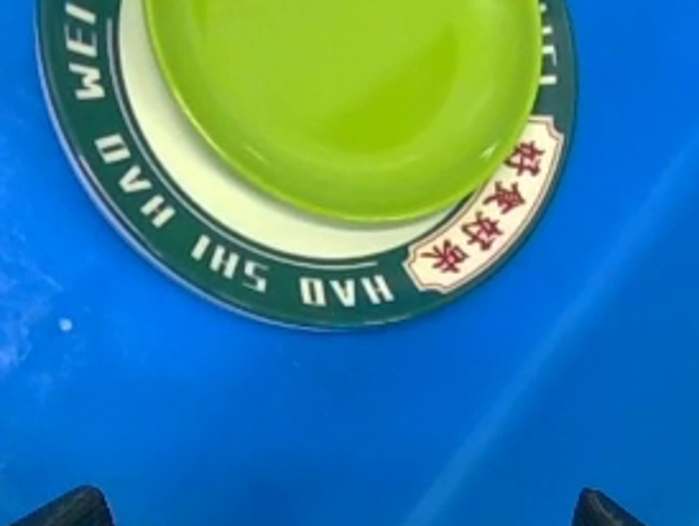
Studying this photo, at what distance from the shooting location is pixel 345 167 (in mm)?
363

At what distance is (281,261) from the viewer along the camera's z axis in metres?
0.349

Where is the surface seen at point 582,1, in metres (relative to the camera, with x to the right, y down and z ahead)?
(0.100, -0.111, 0.443)

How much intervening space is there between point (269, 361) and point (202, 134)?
86 mm

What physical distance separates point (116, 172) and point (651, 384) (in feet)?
0.638

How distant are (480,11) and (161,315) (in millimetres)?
165

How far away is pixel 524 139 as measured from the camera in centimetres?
39.2

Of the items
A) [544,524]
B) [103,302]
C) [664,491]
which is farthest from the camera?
[103,302]

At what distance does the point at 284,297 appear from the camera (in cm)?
34.7

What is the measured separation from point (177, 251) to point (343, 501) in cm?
11.4

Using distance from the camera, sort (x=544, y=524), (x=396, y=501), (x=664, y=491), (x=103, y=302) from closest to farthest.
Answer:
(x=664, y=491) → (x=544, y=524) → (x=103, y=302) → (x=396, y=501)

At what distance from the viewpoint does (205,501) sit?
35.5 centimetres

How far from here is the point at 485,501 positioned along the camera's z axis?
0.368m

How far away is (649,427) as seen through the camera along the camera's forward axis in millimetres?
327

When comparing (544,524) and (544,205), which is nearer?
(544,524)

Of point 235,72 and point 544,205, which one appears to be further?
point 544,205

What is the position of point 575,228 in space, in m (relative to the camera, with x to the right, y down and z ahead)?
(0.095, -0.014, 0.422)

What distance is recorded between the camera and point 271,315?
34.4 cm

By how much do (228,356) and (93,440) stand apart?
0.057 m

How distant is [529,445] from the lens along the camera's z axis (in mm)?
375

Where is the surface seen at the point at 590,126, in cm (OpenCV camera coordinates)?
(10.3, -5.7, 43.4)

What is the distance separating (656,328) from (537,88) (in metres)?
0.103

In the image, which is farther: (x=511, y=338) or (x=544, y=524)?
(x=511, y=338)
